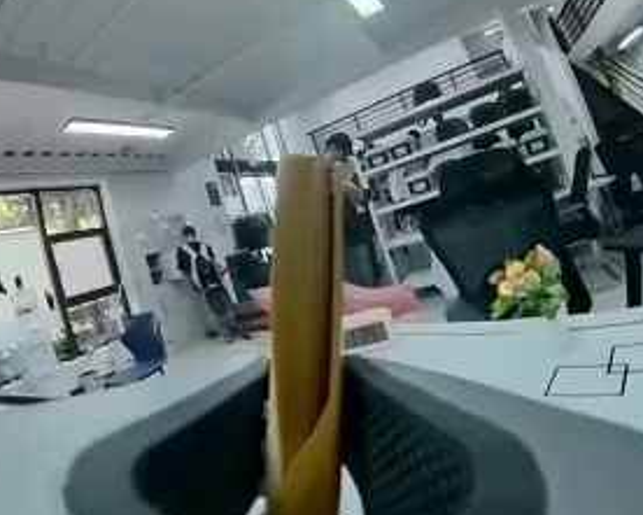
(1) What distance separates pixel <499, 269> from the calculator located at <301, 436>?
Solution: approximately 121 cm
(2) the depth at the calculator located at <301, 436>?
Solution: approximately 9 cm
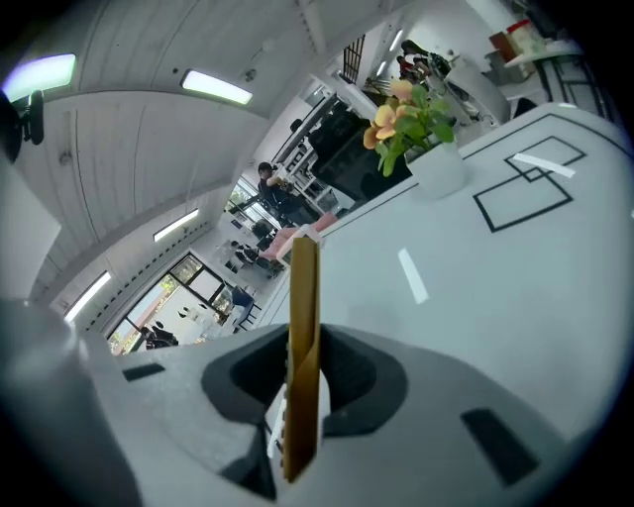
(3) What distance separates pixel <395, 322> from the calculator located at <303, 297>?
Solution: approximately 10 cm
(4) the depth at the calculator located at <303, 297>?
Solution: approximately 9 cm
